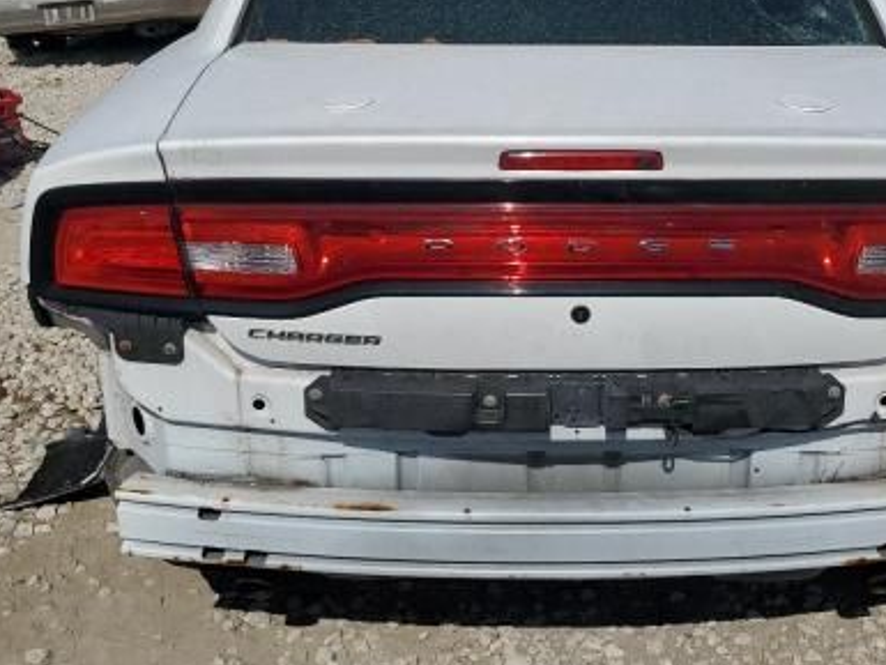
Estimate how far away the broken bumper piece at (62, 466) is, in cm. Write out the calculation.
Opposite edges: (2, 505), (104, 480)
Physical size ≈ 27.3 cm
Size in the image = √((104 - 2)² + (505 - 480)²) = 105 px
Focal length ≈ 1080 px
Depth = focal length × physical size / size in the image = 1080 × 27.3 / 105 = 280.8 cm
